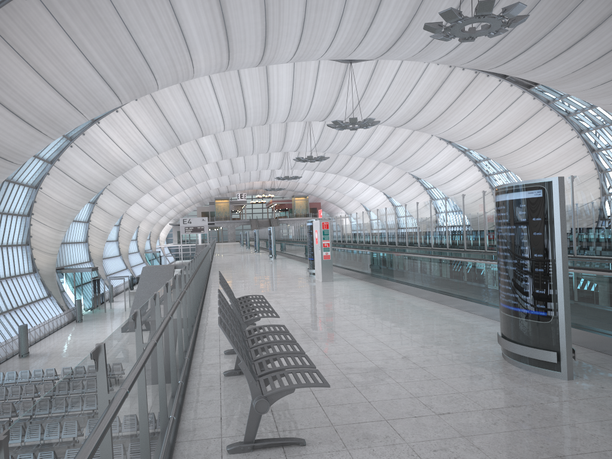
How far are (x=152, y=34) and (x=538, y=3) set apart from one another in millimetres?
18888

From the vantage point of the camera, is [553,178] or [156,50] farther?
[156,50]

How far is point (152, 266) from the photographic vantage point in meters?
28.5

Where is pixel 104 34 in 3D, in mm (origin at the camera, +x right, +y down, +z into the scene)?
(-8716, -8457, 22971)

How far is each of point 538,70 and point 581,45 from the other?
3.75 metres

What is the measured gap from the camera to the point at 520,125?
152 ft

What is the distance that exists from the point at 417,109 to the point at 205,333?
41635mm

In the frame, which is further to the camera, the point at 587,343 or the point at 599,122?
the point at 599,122

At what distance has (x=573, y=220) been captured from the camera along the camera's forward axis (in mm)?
8627

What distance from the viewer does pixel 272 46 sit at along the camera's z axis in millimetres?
28126

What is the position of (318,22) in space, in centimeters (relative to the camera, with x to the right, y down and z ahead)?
(65, -1040, 2661)

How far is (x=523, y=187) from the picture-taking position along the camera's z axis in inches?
204

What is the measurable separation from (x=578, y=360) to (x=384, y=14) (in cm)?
2453

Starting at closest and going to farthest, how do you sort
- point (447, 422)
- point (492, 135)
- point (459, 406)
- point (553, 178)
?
1. point (447, 422)
2. point (459, 406)
3. point (553, 178)
4. point (492, 135)

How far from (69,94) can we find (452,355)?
79.5 feet

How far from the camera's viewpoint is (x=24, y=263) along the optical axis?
40706 millimetres

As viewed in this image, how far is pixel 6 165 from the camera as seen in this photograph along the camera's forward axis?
2658 cm

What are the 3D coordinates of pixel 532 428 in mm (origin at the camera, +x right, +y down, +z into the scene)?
(1616, 1420, 3787)

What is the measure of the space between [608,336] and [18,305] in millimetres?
39303

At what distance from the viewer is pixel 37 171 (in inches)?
1509

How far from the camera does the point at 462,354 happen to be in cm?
603

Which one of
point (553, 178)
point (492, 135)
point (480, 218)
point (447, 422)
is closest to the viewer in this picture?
point (447, 422)

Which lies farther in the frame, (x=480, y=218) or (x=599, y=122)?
(x=599, y=122)
